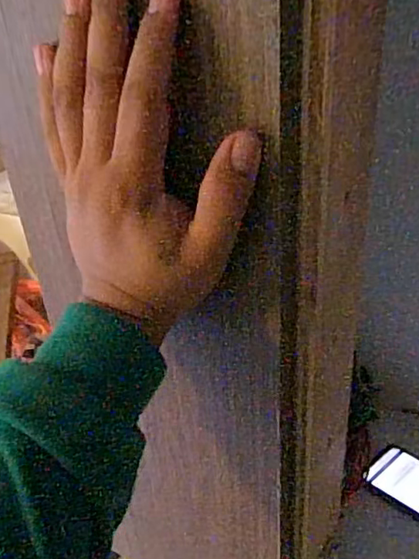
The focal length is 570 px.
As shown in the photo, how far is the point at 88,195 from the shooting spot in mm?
297

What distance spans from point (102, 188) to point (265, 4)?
0.345 ft

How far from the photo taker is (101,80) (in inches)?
11.18

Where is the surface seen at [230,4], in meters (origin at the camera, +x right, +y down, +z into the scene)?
(0.009, -0.112, 0.264)

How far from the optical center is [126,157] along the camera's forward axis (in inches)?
11.00

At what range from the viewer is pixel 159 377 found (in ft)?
1.081

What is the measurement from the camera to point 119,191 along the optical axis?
283 mm

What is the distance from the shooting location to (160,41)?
27.2cm

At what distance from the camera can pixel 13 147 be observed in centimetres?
40.8

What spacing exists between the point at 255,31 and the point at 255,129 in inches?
1.50

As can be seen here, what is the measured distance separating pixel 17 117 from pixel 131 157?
0.154 m

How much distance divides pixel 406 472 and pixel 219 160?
52.9cm

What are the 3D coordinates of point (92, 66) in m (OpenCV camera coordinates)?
(-0.054, -0.095, 0.285)

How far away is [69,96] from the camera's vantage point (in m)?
0.294

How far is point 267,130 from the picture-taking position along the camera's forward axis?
27.6cm

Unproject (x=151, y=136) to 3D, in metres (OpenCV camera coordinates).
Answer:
(-0.027, -0.063, 0.279)
